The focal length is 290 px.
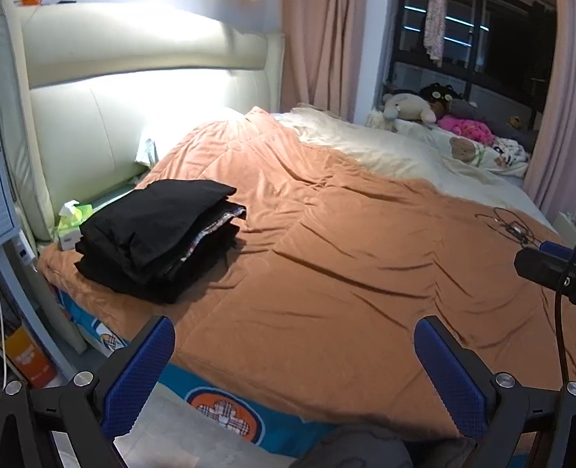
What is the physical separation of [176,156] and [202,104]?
450mm

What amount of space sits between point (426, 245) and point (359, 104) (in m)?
1.284

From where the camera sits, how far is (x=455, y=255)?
0.692 meters

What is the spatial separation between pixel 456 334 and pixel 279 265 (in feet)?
1.237

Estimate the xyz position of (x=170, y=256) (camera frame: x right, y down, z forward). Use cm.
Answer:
(-17.6, 3.4, 41.2)

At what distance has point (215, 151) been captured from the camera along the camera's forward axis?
32.56 inches

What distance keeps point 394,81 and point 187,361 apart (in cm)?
257.1

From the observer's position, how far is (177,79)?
952mm

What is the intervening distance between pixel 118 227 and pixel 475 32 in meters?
2.897

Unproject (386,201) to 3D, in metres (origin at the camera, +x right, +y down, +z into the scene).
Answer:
(0.327, -0.107, 0.922)

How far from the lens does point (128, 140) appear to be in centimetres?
75.9

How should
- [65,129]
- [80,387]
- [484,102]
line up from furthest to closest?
[484,102] > [65,129] > [80,387]

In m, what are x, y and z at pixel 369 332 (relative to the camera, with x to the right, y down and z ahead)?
(0.135, 0.164, 0.454)

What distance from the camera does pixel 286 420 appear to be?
39.5 cm

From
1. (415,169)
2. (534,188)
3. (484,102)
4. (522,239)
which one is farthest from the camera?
(484,102)

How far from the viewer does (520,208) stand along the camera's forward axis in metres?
1.047

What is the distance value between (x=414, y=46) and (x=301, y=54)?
1167mm

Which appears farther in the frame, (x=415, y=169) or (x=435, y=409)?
(x=415, y=169)

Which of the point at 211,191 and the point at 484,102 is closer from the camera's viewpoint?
the point at 211,191

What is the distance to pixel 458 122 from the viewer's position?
1.662m

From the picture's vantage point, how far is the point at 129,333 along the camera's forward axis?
0.387 meters

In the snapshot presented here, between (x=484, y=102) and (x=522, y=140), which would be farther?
(x=484, y=102)

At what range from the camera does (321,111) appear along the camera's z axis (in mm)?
1538
